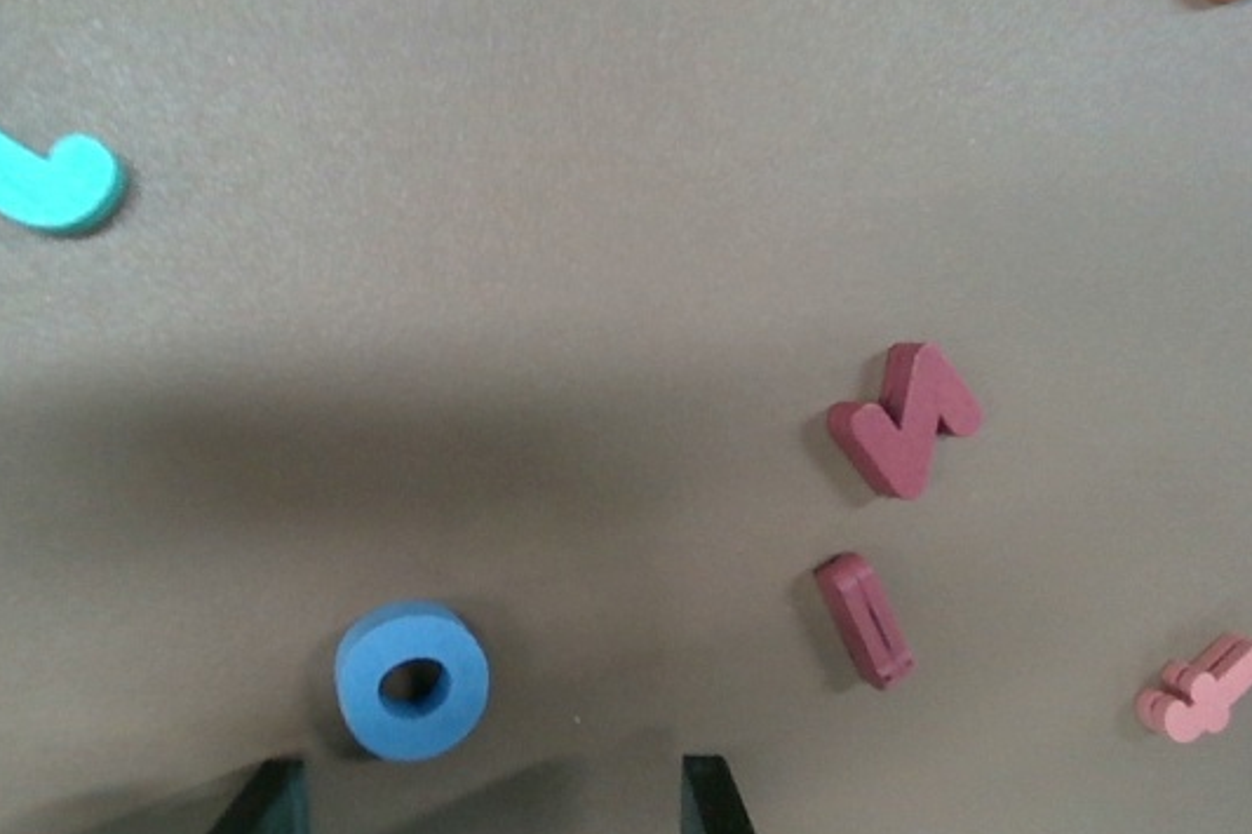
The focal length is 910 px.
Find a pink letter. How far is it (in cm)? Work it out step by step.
Location: (1203, 687)
Opposite edges: (1180, 661), (1232, 713)
Size in the image = √((1232 - 1180)² + (713 - 661)²) = 74 px
True size ≈ 1.7 cm
Depth = focal length × true size / size in the image = 910 × 1.7 / 74 = 20.9 cm
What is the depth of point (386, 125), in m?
0.141
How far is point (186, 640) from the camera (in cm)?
14.3
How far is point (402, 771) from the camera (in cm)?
15.7
